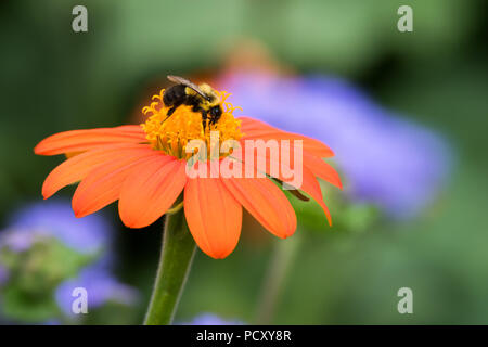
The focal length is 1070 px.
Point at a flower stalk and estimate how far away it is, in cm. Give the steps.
Pixel: (170, 270)
Edge pixels: (159, 324), (182, 210)
Apparent size = √((182 - 159)² + (324 - 210)²) = 116 px
True size ≈ 2.5 cm
Distance from the camera = focal length × true size / apparent size = 1070 × 2.5 / 116 = 23.1 cm
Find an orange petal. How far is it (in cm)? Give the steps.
Pixel: (88, 164)
Edge pixels: (42, 185), (144, 144)
Apparent size = √((144 - 42)² + (185 - 144)²) = 110 px
True size ≈ 2.3 cm
Distance from the camera = focal length × true size / apparent size = 1070 × 2.3 / 110 = 22.4 cm
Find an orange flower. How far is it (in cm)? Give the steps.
Pixel: (165, 175)
Edge pixels: (35, 151), (341, 185)
Apparent size = √((341 - 35)² + (185 - 151)²) = 308 px
True size ≈ 6.3 cm
Distance from the camera = focal length × true size / apparent size = 1070 × 6.3 / 308 = 21.9 cm
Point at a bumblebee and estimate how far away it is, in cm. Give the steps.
Pixel: (193, 99)
Edge pixels: (166, 89), (221, 112)
Apparent size = √((221 - 166)² + (112 - 89)²) = 60 px
True size ≈ 1.4 cm
Distance from the camera = focal length × true size / apparent size = 1070 × 1.4 / 60 = 25.0 cm
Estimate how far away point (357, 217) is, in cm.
31.8
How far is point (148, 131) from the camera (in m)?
0.24
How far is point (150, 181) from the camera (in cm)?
21.2
